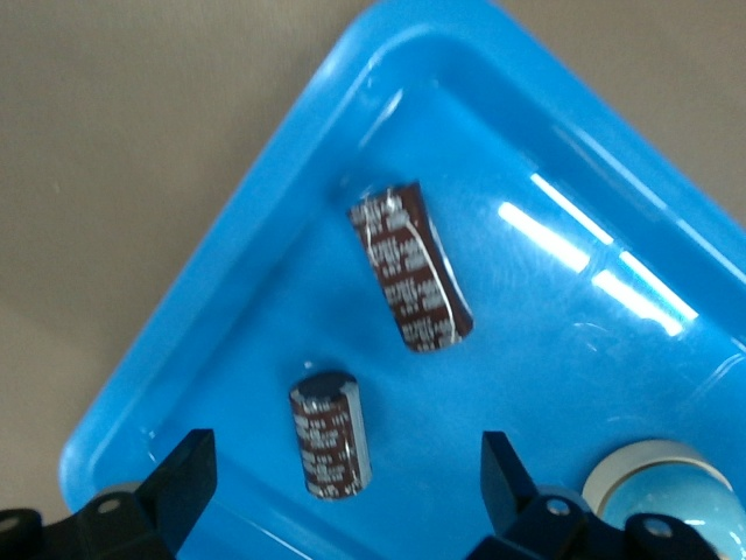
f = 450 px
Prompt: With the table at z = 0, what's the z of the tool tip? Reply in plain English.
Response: I'd estimate 4.6 cm.

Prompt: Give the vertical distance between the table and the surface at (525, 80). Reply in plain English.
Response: It's 3.1 cm up.

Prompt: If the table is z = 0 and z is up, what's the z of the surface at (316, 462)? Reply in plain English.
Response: It's 3.0 cm up.

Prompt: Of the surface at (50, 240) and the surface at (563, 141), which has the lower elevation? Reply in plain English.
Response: It's the surface at (50, 240).

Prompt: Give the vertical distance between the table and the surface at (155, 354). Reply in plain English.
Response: Its height is 3.1 cm.

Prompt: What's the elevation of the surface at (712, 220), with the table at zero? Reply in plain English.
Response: It's 3.3 cm up.

